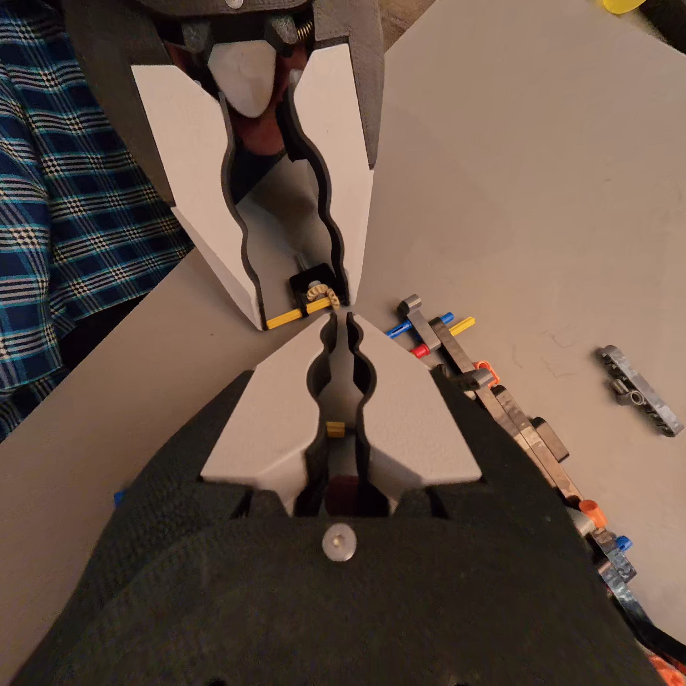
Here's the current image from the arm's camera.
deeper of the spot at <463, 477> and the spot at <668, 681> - the spot at <668, 681>
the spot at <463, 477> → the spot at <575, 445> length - 13.5 centimeters
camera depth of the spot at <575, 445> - 15.3 centimeters
